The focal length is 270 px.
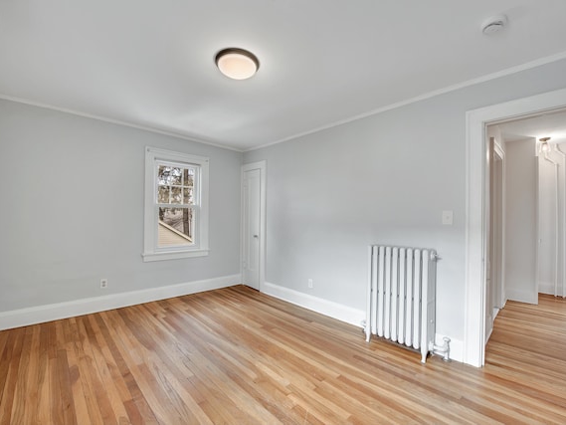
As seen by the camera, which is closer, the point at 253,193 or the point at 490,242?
the point at 490,242

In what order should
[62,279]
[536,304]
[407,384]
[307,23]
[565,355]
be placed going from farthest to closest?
[536,304]
[62,279]
[565,355]
[407,384]
[307,23]

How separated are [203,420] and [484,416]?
178 centimetres

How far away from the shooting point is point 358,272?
314cm

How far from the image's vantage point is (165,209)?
410cm

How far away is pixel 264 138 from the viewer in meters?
4.20

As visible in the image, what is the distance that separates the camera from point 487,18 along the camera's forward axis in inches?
63.6

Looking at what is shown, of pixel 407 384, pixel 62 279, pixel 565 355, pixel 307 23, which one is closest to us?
pixel 307 23

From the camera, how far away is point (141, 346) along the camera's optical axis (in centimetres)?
256

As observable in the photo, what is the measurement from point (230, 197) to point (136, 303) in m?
2.16

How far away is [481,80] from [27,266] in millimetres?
4927

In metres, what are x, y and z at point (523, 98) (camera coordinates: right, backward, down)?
(1.88, -2.08, -0.89)

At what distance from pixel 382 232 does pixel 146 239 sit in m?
3.19

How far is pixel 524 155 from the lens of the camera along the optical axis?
13.3 feet

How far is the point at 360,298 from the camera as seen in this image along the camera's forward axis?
10.2 feet

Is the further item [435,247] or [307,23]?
[435,247]

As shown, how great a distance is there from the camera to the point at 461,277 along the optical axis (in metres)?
2.37

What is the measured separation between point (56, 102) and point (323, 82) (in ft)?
9.74

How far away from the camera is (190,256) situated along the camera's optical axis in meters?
4.30

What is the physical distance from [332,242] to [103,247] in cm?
299

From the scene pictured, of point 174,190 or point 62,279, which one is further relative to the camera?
point 174,190

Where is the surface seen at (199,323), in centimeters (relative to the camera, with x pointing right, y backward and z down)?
(-98, -312, 130)

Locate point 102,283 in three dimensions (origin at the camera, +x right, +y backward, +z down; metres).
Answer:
(-2.36, -3.50, 0.92)
